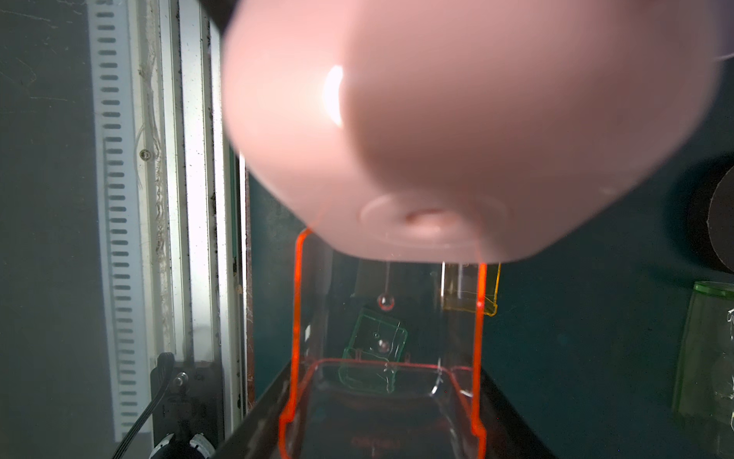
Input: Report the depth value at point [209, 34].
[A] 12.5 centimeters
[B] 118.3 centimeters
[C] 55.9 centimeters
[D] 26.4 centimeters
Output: D
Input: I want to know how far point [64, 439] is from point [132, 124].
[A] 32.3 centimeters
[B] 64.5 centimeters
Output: A
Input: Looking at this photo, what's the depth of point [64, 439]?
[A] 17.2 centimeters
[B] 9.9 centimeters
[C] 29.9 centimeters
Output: C
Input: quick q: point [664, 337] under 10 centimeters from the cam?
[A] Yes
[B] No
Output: B
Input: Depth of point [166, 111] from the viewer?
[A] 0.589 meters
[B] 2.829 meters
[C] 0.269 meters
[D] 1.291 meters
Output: C
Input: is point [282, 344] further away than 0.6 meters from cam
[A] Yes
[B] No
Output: B
